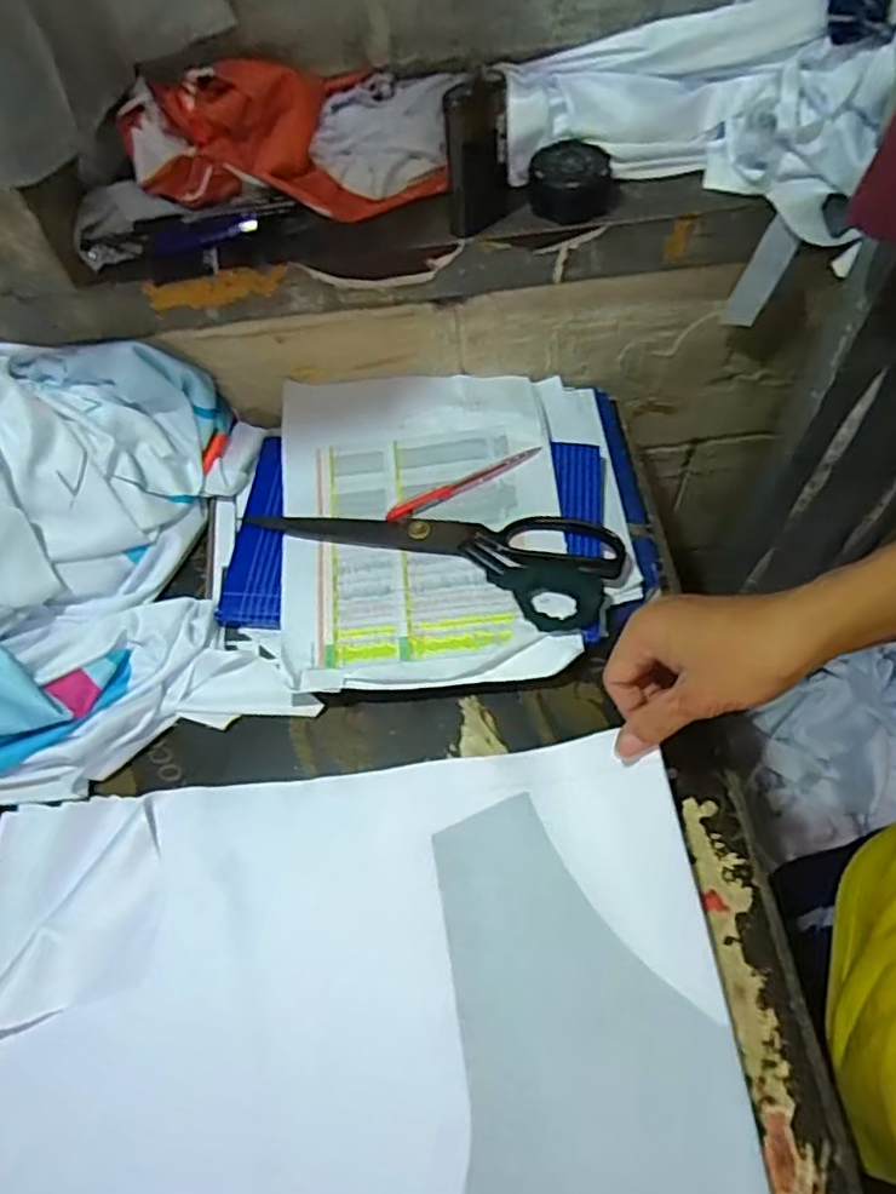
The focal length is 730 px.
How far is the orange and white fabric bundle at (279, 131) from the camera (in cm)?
51.6
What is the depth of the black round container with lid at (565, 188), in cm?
52.7
